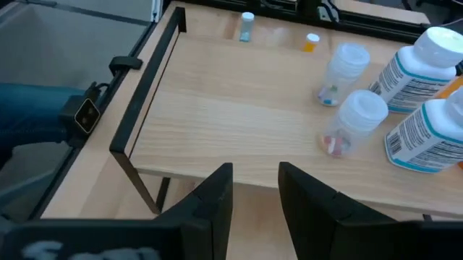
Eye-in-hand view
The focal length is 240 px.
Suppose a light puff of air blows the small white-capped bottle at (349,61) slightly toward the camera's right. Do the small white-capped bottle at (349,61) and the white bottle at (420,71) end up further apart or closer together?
closer together
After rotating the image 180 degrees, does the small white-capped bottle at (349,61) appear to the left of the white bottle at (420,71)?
no
